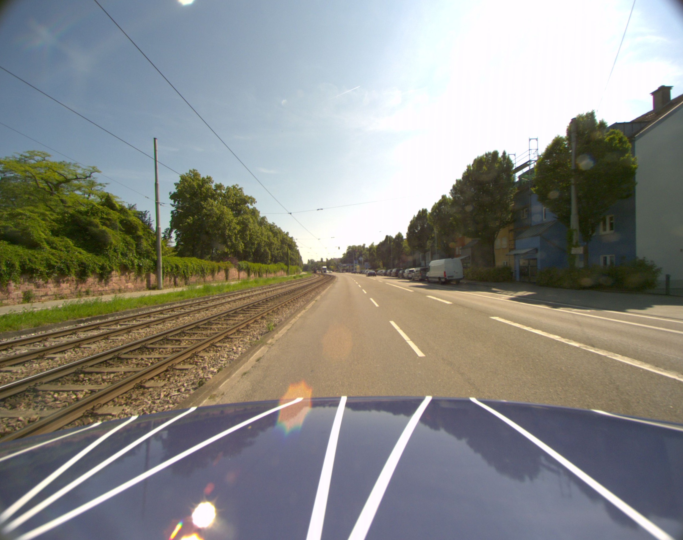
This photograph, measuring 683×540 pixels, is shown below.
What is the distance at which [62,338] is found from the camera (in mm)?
6773

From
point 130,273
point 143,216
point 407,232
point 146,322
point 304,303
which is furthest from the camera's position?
point 407,232

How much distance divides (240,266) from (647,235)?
1573 inches

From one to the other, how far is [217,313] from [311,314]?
4.35 meters

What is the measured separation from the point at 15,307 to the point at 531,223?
35.8 m

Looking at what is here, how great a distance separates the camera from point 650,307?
387 inches

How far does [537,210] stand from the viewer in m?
22.0

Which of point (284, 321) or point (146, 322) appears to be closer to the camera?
point (284, 321)

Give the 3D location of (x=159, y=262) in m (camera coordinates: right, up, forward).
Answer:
(-14.23, 0.57, 19.81)

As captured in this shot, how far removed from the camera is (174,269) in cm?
2151

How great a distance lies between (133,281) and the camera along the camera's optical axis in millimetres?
17653

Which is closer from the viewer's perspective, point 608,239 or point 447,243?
point 608,239

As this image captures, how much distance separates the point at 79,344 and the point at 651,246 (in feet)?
89.8

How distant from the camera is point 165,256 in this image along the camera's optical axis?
72.9 feet

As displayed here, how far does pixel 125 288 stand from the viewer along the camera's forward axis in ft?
55.6

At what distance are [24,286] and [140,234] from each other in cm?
742

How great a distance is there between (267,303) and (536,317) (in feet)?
38.3

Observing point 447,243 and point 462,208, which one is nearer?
point 462,208

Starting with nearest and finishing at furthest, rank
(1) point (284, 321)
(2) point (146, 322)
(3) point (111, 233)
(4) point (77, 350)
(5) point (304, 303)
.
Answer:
1. (4) point (77, 350)
2. (1) point (284, 321)
3. (2) point (146, 322)
4. (5) point (304, 303)
5. (3) point (111, 233)

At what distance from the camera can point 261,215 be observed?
60400 millimetres

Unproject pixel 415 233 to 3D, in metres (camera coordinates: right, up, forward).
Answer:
(13.81, 6.84, 46.46)

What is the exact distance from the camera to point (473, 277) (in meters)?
27.4

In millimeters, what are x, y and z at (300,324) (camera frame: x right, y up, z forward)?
(-1265, -1699, 7836)
